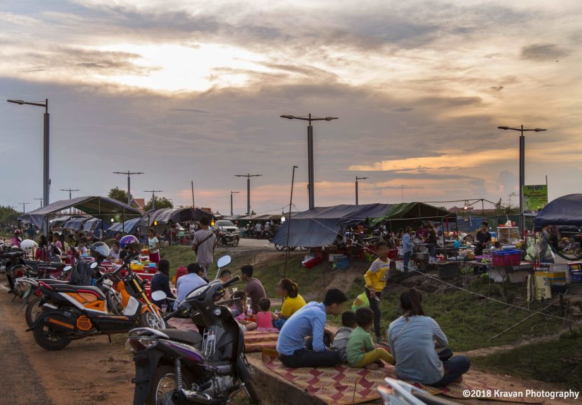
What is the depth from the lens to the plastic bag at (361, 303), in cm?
892.2
